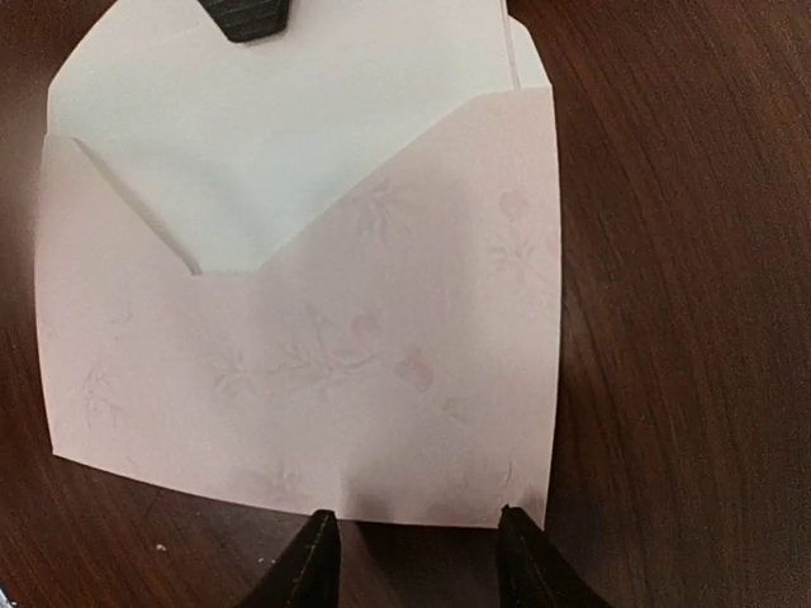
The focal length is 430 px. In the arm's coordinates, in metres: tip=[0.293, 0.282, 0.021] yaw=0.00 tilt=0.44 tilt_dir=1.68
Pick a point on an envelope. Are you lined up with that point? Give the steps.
Envelope: pixel (364, 376)
Where the gripper would land: (420, 512)
Error right in the image ≈ -0.013 m
Error up in the image ≈ 0.037 m
Image right, in the arm's axes = (cos(yaw), sin(yaw)) = (cos(0.00), sin(0.00)) = (1.000, 0.000)
Image up, in the arm's axes = (-sin(yaw), cos(yaw)) = (0.000, 1.000)
Move = error right × image right + error up × image up = -0.013 × (1.000, 0.000) + 0.037 × (0.000, 1.000) = (-0.013, 0.037) m
Target = tip + move = (0.293, 0.282) + (-0.013, 0.037) = (0.280, 0.319) m
Distance to move = √((-0.013)² + 0.037²) = 0.039 m
Lined up (within 0.02 m)? 0.039 ≥ 0.02, so no
